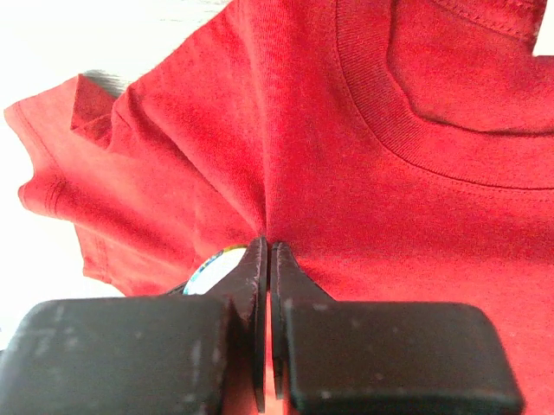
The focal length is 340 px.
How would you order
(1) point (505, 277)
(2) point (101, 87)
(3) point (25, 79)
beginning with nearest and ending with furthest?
(1) point (505, 277)
(2) point (101, 87)
(3) point (25, 79)

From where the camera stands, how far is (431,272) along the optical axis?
0.15 meters

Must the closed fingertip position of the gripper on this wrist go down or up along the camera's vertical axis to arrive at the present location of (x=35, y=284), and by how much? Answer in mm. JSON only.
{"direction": "down", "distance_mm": 64}

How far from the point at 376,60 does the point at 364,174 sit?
4.7cm

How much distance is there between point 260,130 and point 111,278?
20.2cm

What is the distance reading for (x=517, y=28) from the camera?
113 mm

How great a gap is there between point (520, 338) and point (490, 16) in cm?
13.8

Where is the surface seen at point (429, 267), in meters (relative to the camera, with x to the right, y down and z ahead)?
(0.069, 0.028, 0.154)

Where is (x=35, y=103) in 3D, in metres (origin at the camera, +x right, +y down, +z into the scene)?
(-0.170, -0.073, 0.235)

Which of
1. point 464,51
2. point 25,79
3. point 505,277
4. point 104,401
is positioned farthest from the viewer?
point 25,79

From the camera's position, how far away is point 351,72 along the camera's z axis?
0.13 meters

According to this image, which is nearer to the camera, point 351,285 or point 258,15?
point 258,15

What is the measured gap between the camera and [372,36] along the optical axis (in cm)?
12.7

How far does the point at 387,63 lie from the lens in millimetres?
131

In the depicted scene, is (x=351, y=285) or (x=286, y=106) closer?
(x=286, y=106)

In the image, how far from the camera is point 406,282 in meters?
0.16

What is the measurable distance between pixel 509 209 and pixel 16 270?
439 millimetres

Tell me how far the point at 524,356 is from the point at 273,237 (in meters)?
0.13

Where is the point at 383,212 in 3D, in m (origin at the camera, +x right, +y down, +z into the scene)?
(0.048, 0.002, 0.153)

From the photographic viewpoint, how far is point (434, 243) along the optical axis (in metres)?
0.15

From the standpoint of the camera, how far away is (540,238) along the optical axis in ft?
0.43

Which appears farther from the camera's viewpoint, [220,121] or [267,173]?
[220,121]

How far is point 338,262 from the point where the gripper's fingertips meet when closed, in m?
0.04

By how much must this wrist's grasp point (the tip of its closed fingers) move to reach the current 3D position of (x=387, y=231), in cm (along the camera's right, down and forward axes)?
(5.3, -0.7, 0.6)

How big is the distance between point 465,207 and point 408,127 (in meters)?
0.04

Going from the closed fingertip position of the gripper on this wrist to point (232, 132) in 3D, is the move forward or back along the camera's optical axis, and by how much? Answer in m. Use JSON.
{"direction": "forward", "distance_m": 0.019}

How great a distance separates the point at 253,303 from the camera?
0.08m
